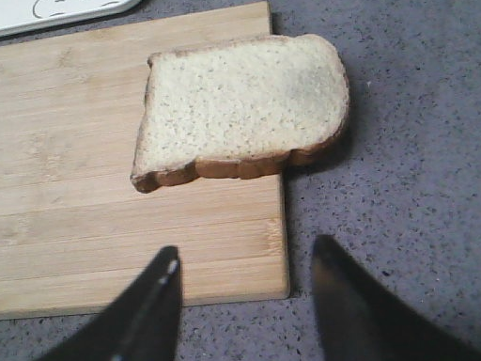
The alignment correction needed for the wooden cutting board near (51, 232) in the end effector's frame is 12.4 cm to the left and 8.1 cm down.
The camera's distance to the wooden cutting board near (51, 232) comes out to 29.3 cm.
